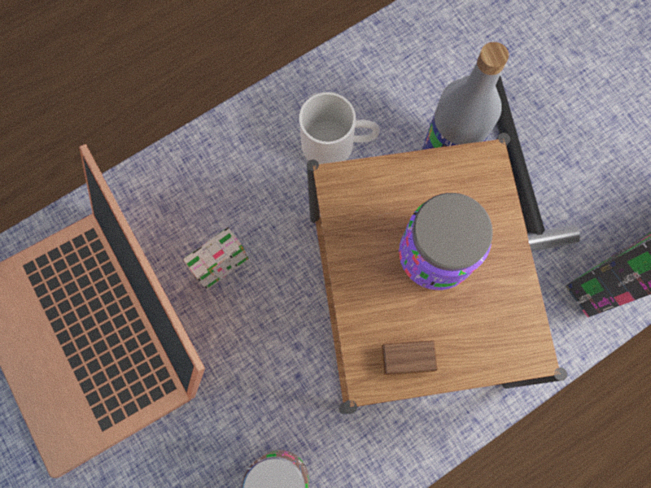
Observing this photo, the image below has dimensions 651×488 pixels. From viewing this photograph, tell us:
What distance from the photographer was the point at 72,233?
36.38 inches

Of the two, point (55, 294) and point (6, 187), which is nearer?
point (55, 294)

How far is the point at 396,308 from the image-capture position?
70.0 cm

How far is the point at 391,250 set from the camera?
28.24 inches

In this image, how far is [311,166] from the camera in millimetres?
743

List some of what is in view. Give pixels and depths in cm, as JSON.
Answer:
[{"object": "laptop", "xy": [90, 336], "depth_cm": 88.5}, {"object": "box", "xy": [216, 258], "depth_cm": 85.6}]

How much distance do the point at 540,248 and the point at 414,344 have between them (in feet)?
1.112

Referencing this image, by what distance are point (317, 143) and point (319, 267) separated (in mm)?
177

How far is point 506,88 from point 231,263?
0.505m

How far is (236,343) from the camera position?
89.6 cm

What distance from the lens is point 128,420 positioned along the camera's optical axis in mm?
857

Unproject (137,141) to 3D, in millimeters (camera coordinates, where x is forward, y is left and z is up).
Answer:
(1990, 581, 319)

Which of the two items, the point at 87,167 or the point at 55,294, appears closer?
the point at 87,167

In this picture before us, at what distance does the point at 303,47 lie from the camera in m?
2.078

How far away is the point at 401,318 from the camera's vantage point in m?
0.698

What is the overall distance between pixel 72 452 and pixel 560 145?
0.820 meters

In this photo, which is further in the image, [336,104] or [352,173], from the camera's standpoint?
[336,104]

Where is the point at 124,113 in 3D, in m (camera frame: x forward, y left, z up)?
(2.014, 0.631, 0.409)
